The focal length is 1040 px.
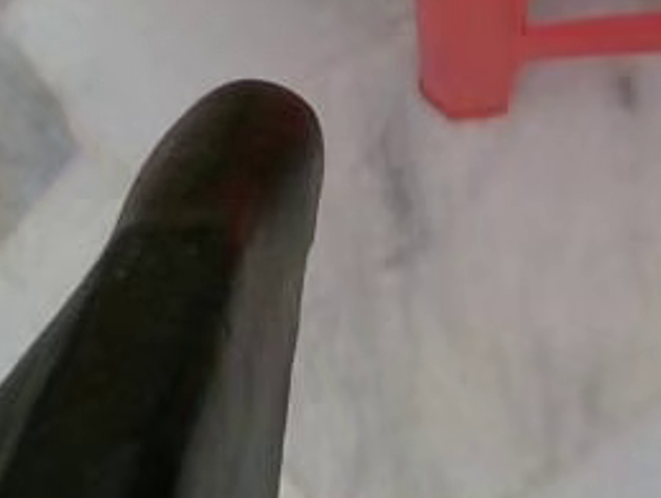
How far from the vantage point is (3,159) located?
30.34 inches

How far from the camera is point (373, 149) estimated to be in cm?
71.5

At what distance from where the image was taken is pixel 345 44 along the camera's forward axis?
28.76 inches

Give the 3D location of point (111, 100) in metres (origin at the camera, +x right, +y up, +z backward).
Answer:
(-0.156, 0.107, -0.761)

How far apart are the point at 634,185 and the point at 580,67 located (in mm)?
90

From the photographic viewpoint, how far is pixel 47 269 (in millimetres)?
751

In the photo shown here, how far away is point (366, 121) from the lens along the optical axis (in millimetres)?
718

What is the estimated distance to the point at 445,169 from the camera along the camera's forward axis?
0.70 m

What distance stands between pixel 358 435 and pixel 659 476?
0.19m

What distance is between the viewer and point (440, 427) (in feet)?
2.23

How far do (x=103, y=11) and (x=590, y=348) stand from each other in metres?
0.43

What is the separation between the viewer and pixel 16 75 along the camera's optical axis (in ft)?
2.56

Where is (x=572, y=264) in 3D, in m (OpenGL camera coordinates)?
(0.160, -0.011, -0.678)

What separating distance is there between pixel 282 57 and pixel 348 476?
28.9 centimetres

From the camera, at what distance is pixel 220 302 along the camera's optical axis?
68 millimetres

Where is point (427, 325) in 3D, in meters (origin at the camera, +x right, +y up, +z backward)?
(0.064, -0.050, -0.691)
